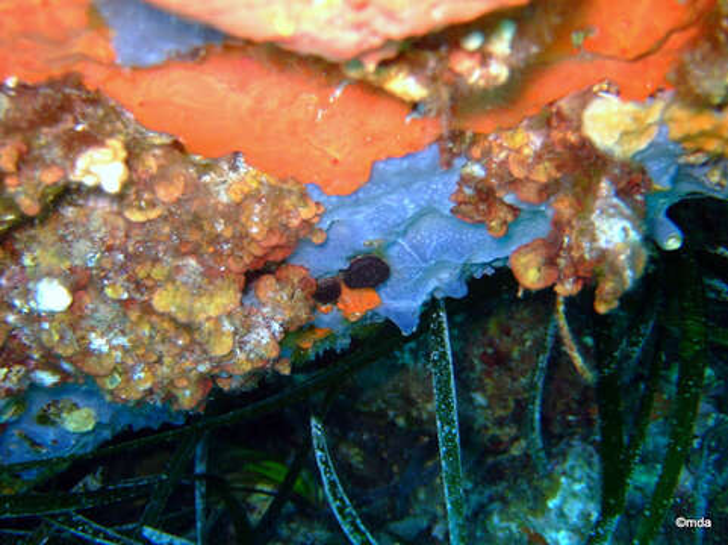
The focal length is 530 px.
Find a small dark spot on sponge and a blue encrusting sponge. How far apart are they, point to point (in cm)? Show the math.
Small dark spot on sponge: pixel (365, 271), depth: about 21.5 cm
Blue encrusting sponge: pixel (410, 235), depth: about 20.8 cm
Offset in the image plane: about 2.3 cm
Depth offset = 21.5 - 20.8 = 0.7 cm
Distance = sqrt(offset in the image plane^2 + depth offset^2) = sqrt(2.3^2 + 0.7^2) = 2.4 cm
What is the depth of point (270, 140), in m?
0.170
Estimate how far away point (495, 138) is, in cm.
17.5
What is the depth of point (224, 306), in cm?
19.2
